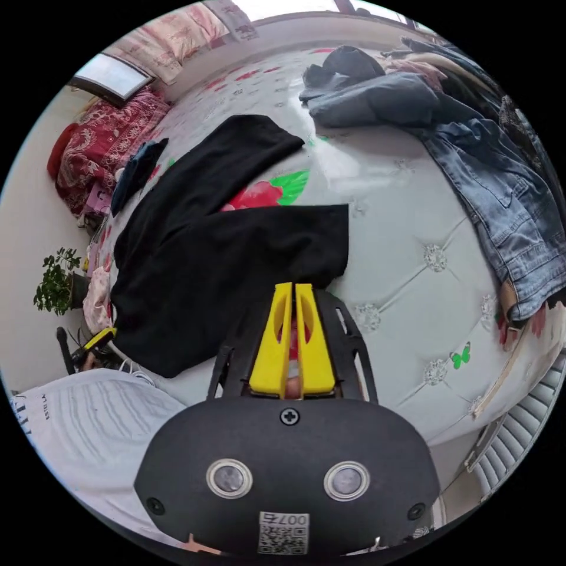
* **the surface at (382, 190) distance to camera:** 182 mm
* **the surface at (334, 430) or the surface at (210, 351) farther away:** The surface at (210, 351)
* **real distance the surface at (397, 263) to the surface at (379, 160):** 169 mm
* **sensor-to-surface at (152, 345) distance:** 279 mm
* **distance from the surface at (417, 274) to the surface at (210, 351):** 314 mm
* **the surface at (152, 345) to the surface at (334, 430) straight line:** 389 mm
